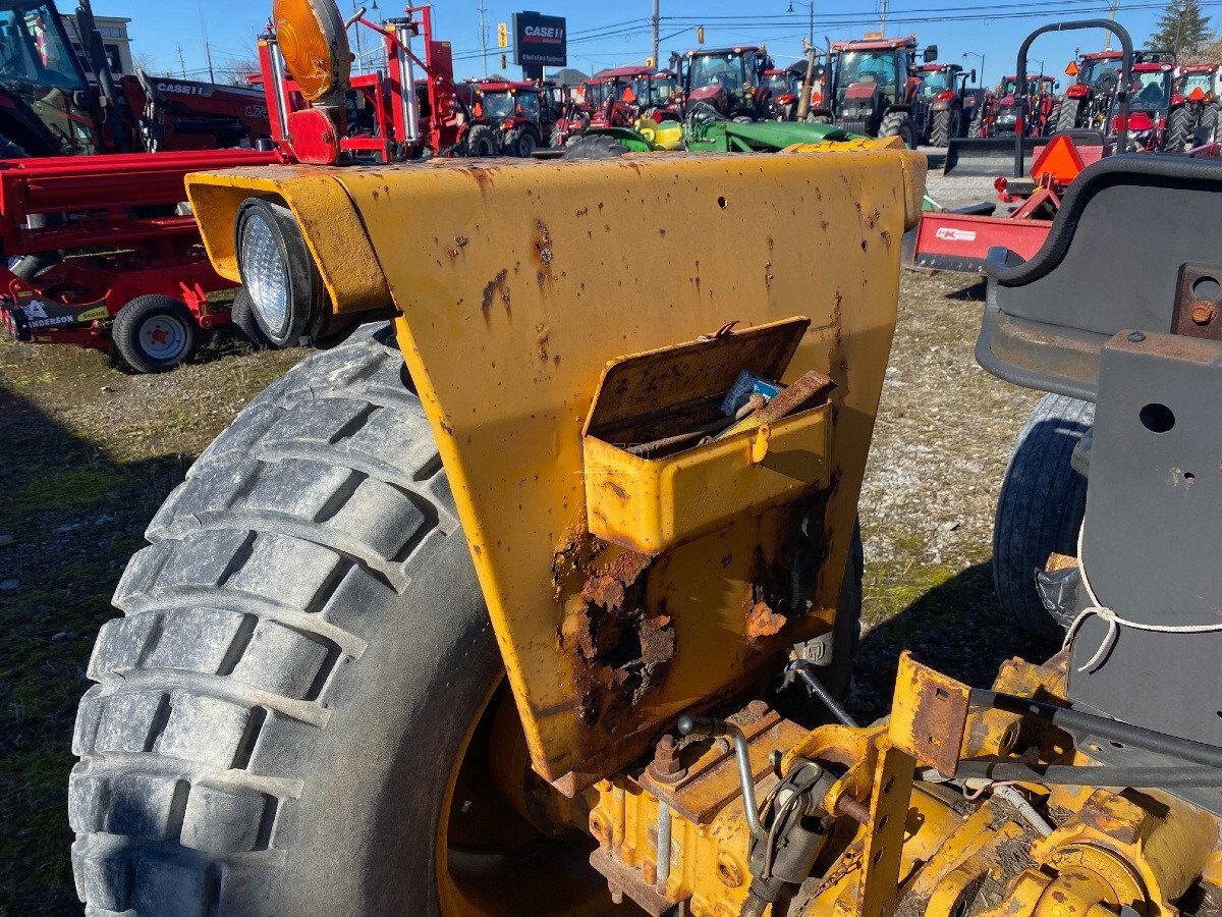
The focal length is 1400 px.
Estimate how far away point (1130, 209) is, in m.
1.368
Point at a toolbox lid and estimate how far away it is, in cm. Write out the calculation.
Pixel: (690, 372)
Opposite edges: (586, 421), (808, 325)
Apparent size = √((808 − 586)² + (421 − 325)²) = 242 px
True size ≈ 26.2 cm
Distance from the camera = focal length × true size ÷ apparent size = 1400 × 26.2 ÷ 242 = 151.6 cm
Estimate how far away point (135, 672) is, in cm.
152.3
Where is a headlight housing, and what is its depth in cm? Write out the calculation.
Pixel: (277, 271)
Opposite edges: (255, 198), (299, 338)
Apparent size = √((299 − 255)² + (338 − 198)²) = 147 px
True size ≈ 14.0 cm
Distance from the camera = focal length × true size ÷ apparent size = 1400 × 14.0 ÷ 147 = 133.3 cm
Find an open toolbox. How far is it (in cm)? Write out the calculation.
Pixel: (703, 436)
Opposite edges: (586, 500), (820, 373)
Apparent size = √((820 − 586)² + (500 − 373)²) = 266 px
True size ≈ 28.5 cm
Distance from the camera = focal length × true size ÷ apparent size = 1400 × 28.5 ÷ 266 = 150.0 cm
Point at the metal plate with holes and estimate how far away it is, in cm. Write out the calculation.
Pixel: (929, 715)
Opposite edges: (906, 653), (946, 775)
Apparent size = √((946 − 906)² + (775 − 653)²) = 128 px
True size ≈ 12.3 cm
Distance from the camera = focal length × true size ÷ apparent size = 1400 × 12.3 ÷ 128 = 134.5 cm
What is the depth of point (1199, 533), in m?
1.327
